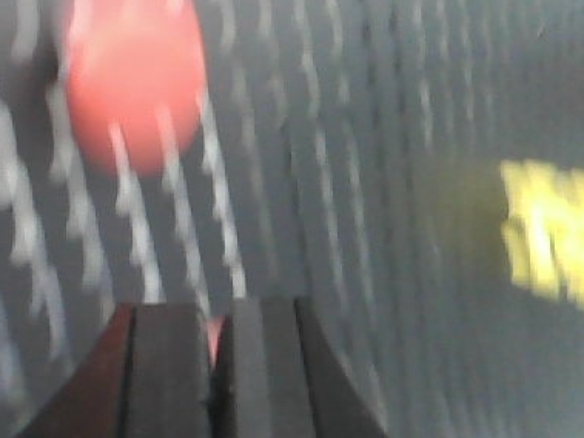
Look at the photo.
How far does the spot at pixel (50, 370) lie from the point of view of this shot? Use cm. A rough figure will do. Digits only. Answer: 21
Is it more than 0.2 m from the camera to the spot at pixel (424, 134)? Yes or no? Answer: yes
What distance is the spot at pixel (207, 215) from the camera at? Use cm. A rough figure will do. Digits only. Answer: 24
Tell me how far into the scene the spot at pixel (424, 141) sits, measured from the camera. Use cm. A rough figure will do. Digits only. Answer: 33
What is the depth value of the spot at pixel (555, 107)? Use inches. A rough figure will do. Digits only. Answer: 16
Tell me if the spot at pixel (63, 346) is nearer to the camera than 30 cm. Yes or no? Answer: yes
